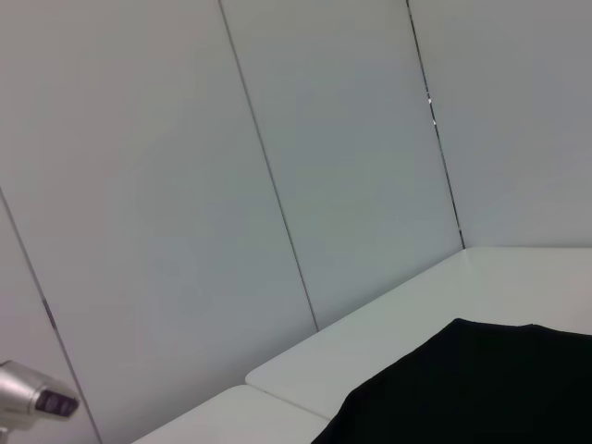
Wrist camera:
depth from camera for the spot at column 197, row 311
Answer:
34.9 in
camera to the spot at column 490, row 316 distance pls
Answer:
32.3 in
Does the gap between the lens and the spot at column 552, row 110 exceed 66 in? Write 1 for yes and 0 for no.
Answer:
0
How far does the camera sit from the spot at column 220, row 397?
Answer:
32.8 in
